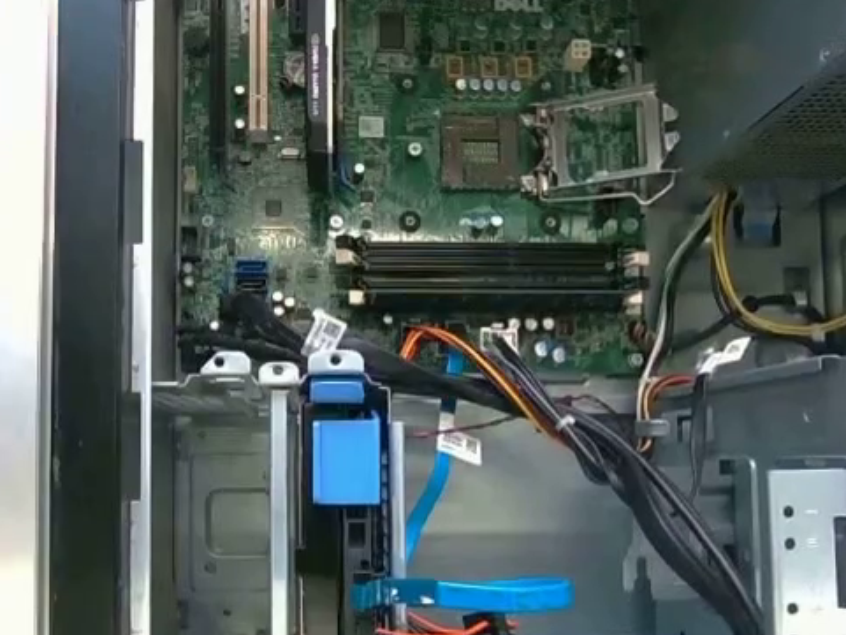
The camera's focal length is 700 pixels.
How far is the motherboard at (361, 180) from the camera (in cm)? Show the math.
Actual span ≈ 23.0 cm
Edge pixels: (184, 179), (625, 182)
Span in pixels = sqrt((625 - 184)^2 + (182 - 179)^2) = 441 px
Distance = focal length * actual span / span in pixels = 700 * 23.0 / 441 = 36.5 cm
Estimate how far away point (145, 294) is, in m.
0.208
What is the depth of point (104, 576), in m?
0.196
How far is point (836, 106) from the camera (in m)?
0.273
